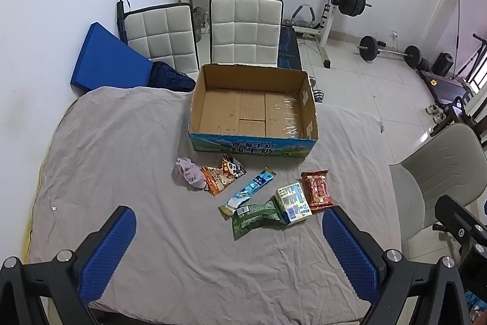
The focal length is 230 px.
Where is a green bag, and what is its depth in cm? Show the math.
Pixel: (255, 218)
Endpoints: (231, 225), (281, 208)
Apparent size = sqrt((281 - 231)^2 + (225 - 208)^2) = 53 px
True size: about 13.2 cm
Depth = focal length * true size / apparent size = 230 * 13.2 / 53 = 57.3 cm
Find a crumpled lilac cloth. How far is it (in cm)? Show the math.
Pixel: (187, 171)
Endpoints: (181, 157), (204, 189)
Apparent size = sqrt((204 - 181)^2 + (189 - 157)^2) = 39 px
True size: about 10.5 cm
Depth = focal length * true size / apparent size = 230 * 10.5 / 39 = 61.9 cm
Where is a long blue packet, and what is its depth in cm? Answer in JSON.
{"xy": [249, 191], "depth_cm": 58.7}
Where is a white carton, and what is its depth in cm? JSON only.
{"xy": [294, 202], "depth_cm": 53.3}
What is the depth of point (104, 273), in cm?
7.8
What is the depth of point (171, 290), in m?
0.448
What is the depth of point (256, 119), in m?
0.713
